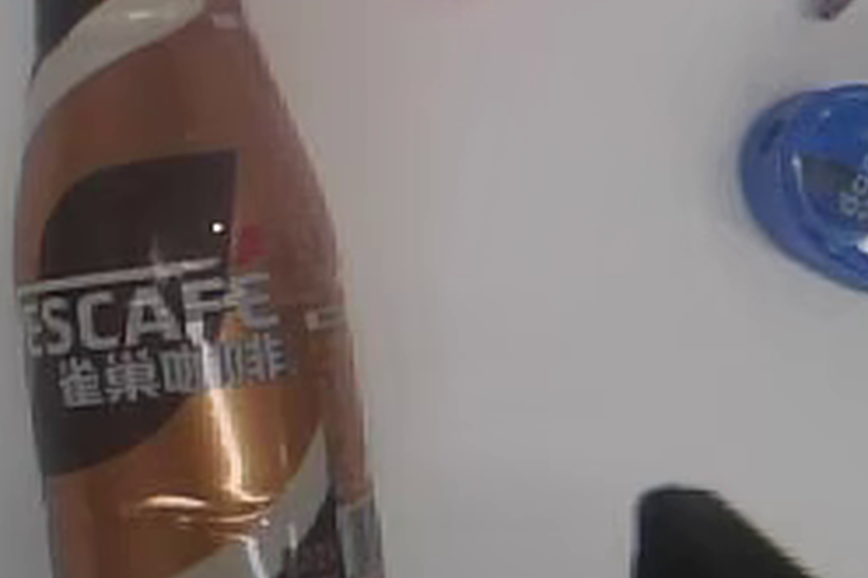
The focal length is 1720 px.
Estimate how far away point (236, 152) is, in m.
0.287
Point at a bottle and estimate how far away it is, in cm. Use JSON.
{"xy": [218, 551], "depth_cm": 27.6}
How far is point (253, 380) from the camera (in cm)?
27.9
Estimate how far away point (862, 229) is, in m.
0.335
